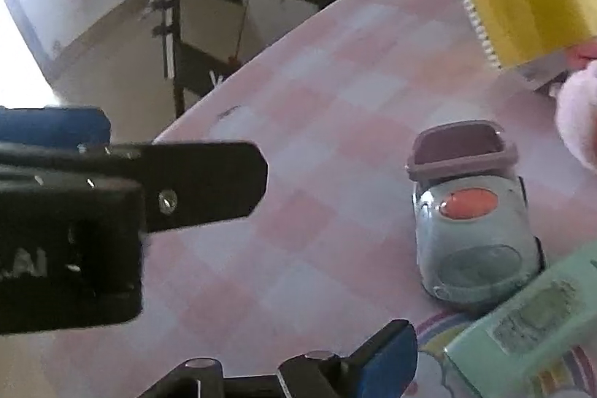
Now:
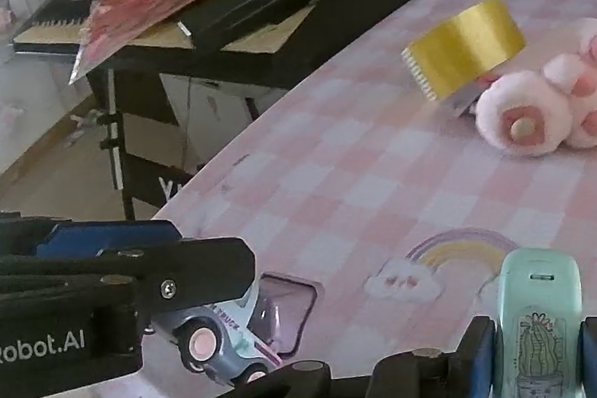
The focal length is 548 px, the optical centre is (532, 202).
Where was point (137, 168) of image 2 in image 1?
[190, 58]
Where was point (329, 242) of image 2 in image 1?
[305, 281]
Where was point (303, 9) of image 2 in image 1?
out of view
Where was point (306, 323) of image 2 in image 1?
out of view
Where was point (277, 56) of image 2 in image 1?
out of view
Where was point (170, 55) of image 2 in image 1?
out of view
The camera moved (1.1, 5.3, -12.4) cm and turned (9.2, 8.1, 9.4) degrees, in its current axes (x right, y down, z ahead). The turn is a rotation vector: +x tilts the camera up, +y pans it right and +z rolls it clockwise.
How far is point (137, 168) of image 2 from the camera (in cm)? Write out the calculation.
Same point in image 1: (190, 58)
Lens distortion: too large to triangulate
Estimated depth ≈ 99.4 cm
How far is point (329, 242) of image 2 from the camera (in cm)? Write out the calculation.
Same point in image 1: (305, 281)
Lens distortion: too large to triangulate
Estimated depth ≈ 29.8 cm
